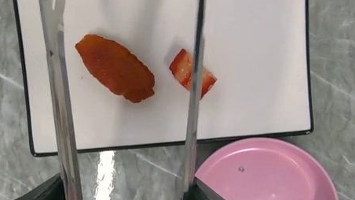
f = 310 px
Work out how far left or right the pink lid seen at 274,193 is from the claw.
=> 11.6 cm to the right
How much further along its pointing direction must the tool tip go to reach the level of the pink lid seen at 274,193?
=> About 4.9 cm
